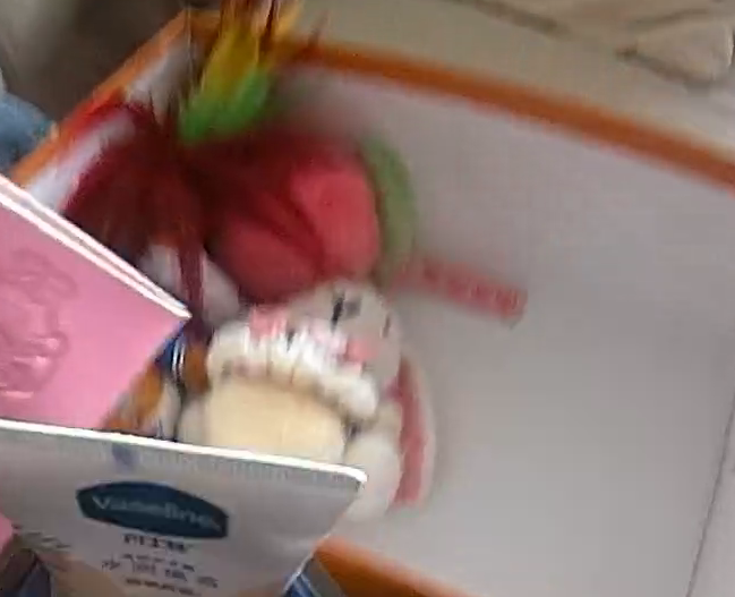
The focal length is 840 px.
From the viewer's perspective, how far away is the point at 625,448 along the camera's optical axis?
0.39 m

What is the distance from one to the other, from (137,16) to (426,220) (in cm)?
32.9

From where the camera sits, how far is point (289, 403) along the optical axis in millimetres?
288

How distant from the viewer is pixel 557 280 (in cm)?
41.5

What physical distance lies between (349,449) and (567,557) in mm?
122

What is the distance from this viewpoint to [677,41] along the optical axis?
59.6 centimetres

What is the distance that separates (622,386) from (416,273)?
11.8 cm

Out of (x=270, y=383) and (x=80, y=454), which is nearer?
(x=80, y=454)

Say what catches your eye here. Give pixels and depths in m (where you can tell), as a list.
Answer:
- smooth white plastic tube [161,518]
- pale knitted doll [297,393]: 0.289 m
- fluffy red toy [274,212]: 0.340 m

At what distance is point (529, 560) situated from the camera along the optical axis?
349 mm

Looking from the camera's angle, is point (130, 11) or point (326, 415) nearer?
point (326, 415)

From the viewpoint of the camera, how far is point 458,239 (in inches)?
16.10

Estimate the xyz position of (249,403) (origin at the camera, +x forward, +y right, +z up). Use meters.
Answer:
(0.287, -0.040, -0.036)

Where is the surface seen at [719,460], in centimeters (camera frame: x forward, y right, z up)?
(38.4, 17.5, -7.3)

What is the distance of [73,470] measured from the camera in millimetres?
83

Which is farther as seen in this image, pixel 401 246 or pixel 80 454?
pixel 401 246

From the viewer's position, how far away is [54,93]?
55.0 cm

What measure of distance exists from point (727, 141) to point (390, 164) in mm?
302
